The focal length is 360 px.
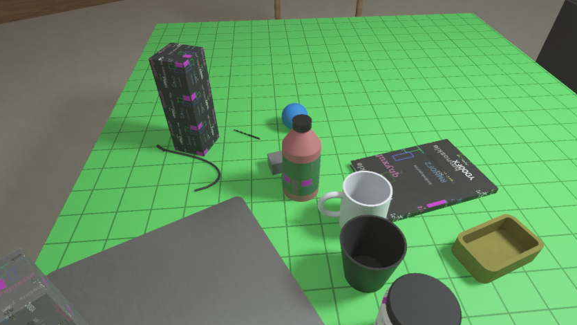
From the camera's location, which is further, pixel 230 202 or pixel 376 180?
pixel 230 202

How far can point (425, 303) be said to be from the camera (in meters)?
0.360

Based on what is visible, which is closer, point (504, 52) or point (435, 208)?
point (435, 208)

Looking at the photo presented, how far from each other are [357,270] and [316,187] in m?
0.194

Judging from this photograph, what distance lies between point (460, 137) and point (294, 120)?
41.0cm

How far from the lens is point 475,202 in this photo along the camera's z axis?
61.1cm

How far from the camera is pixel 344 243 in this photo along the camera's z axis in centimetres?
48.8

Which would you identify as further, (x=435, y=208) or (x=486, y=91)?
(x=486, y=91)

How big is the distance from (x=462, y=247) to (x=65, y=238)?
604 mm

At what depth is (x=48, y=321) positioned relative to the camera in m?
0.331

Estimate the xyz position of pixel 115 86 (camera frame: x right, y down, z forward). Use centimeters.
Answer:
(-105.2, -46.1, 220.3)

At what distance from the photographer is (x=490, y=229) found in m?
0.552

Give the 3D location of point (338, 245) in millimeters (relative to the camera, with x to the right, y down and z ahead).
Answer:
(77, 129, 551)

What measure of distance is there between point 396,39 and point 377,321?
3.111 ft

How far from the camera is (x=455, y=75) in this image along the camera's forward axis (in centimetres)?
94.1

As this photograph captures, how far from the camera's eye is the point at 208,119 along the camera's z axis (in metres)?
0.695

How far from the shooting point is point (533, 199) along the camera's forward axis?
0.615 m
